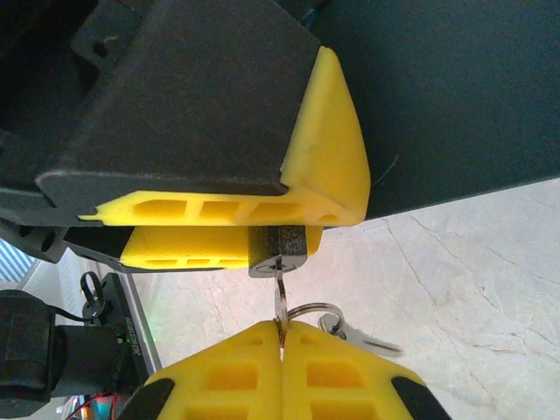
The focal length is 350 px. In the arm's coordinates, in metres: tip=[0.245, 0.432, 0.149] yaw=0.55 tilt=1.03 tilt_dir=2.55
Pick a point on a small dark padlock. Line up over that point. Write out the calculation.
Small dark padlock: pixel (278, 250)
Going straight down, the gripper lands at: (420, 354)
Gap right in the image ≈ 0.010 m, after correcting for the viewing angle (in raw pixels, the point is left of the landing spot)
Gap up in the image ≈ 0.020 m
Image right, in the arm's axes = (cos(yaw), sin(yaw)) = (cos(0.55), sin(0.55)) = (0.853, 0.523)
Image up, in the arm's axes = (-sin(yaw), cos(yaw)) = (-0.523, 0.853)
Move = gap right * image right + gap up * image up = 0.010 * (0.853, 0.523) + 0.020 * (-0.523, 0.853) = (-0.002, 0.022) m
Target = tip + move = (0.245, 0.432) + (-0.002, 0.022) = (0.243, 0.454) m
Length of the move = sqrt((-0.002)^2 + 0.022^2) = 0.022 m
Lined up already (within 0.02 m)? 0.022 >= 0.02, so no
